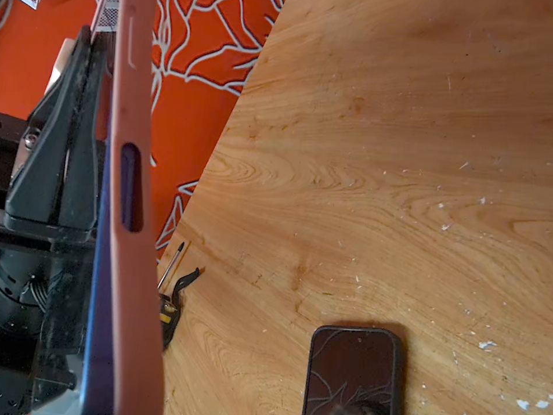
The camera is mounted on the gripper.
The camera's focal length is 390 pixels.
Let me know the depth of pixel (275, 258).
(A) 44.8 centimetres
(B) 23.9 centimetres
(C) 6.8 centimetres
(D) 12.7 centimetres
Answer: (A) 44.8 centimetres
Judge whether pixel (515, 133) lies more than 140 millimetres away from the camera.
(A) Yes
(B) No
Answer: (A) Yes
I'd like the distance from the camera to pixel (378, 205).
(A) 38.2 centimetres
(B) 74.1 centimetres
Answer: (A) 38.2 centimetres
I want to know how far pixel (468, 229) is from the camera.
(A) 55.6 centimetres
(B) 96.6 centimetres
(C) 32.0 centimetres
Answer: (C) 32.0 centimetres
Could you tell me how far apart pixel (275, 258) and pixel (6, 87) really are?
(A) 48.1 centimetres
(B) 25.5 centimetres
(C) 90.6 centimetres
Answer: (A) 48.1 centimetres
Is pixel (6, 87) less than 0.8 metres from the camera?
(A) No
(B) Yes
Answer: (B) Yes
